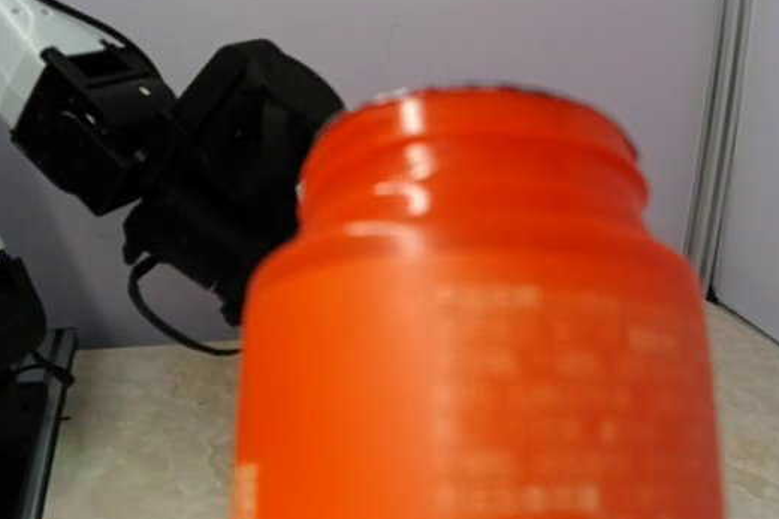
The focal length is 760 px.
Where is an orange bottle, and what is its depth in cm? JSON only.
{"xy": [476, 365], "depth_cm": 5.7}
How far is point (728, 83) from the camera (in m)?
0.90
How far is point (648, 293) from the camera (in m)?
0.07
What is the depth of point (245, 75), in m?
0.35
